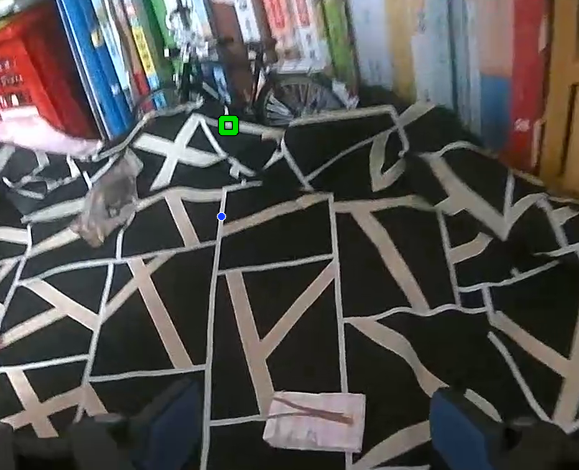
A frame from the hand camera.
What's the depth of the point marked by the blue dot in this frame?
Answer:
around 35.3 centimeters
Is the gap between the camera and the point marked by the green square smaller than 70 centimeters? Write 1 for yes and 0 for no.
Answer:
1
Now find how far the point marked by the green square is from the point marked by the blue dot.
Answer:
around 6.0 centimeters
